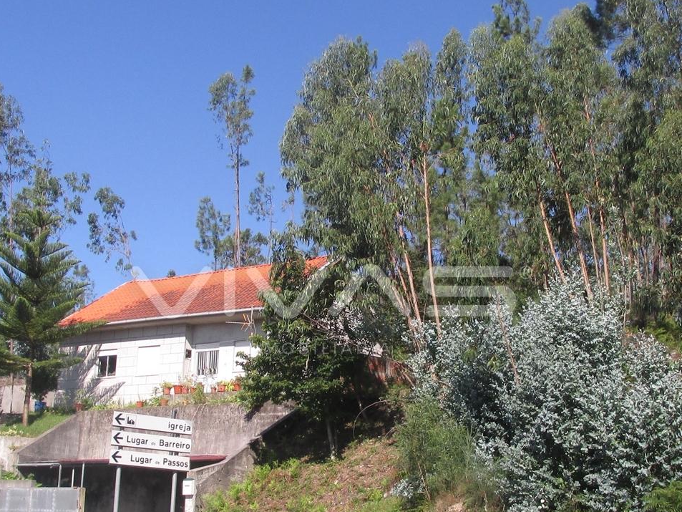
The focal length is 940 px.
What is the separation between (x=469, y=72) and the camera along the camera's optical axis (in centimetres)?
2484

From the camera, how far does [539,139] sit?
67.0 feet

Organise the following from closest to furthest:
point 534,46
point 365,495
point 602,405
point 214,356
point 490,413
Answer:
point 602,405 → point 490,413 → point 365,495 → point 534,46 → point 214,356

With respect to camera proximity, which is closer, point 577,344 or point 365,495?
point 577,344

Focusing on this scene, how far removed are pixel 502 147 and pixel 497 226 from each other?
1.71 metres

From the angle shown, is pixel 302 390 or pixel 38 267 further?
pixel 38 267

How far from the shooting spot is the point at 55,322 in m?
36.1

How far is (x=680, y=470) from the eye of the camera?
16.0 m

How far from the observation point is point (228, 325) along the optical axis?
34949 millimetres

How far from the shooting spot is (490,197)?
20995mm

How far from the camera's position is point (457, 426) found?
20856 mm

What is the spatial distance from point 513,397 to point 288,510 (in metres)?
8.54

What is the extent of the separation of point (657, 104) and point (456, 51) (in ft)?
23.7

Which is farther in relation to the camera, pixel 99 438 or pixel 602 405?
pixel 99 438

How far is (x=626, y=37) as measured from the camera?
33.1 meters

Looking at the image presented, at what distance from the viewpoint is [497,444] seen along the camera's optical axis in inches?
739

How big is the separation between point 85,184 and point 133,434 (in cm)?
4359

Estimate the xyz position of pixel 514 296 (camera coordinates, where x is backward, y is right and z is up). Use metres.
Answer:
(-20.80, 3.85, -0.90)

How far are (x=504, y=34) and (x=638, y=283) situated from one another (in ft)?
27.9

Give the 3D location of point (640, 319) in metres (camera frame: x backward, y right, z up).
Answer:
(-26.04, 8.31, -1.78)

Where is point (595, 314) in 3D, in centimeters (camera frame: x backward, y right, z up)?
(-1822, 493, -115)

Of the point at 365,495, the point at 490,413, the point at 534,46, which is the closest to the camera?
the point at 490,413

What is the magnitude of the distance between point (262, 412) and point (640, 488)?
1443 centimetres
